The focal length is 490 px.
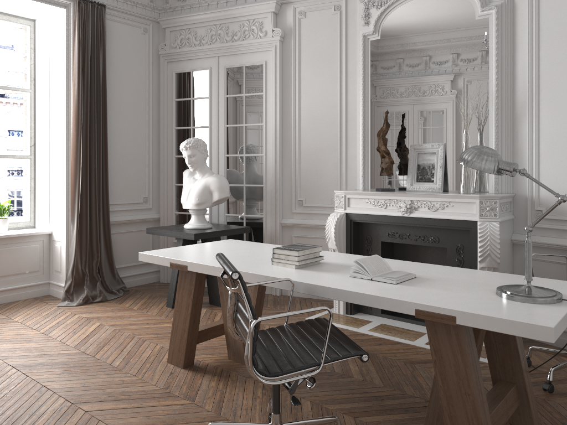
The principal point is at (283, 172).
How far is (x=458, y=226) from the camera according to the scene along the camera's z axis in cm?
385

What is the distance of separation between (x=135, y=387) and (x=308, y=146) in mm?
2923

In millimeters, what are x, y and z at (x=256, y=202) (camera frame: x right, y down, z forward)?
(-300, 328, 5349)

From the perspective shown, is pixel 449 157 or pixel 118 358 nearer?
pixel 118 358

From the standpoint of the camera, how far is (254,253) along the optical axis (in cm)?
340

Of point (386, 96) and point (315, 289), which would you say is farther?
point (386, 96)

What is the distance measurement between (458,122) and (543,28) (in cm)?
95

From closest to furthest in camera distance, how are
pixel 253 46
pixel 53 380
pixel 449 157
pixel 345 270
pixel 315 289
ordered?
pixel 315 289, pixel 345 270, pixel 53 380, pixel 449 157, pixel 253 46

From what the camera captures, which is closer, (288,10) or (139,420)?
(139,420)

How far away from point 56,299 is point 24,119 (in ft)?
6.74

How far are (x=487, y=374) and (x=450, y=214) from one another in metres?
1.21

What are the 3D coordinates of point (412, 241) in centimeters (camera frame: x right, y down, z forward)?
(112, 60, 423)

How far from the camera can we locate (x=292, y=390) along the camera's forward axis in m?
2.05

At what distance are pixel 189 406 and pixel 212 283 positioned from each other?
83.3 inches

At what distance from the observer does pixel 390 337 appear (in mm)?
3888

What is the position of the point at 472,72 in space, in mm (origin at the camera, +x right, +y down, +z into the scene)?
(1604, -852, 4164)

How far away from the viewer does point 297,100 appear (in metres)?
5.21

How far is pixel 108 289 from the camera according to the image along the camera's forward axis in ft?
16.9

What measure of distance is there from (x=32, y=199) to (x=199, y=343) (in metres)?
3.13

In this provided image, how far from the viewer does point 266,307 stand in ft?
15.6

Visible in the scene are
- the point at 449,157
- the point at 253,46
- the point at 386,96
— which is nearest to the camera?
the point at 449,157

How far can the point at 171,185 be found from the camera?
5.80 metres

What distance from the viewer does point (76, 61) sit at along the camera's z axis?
504 centimetres
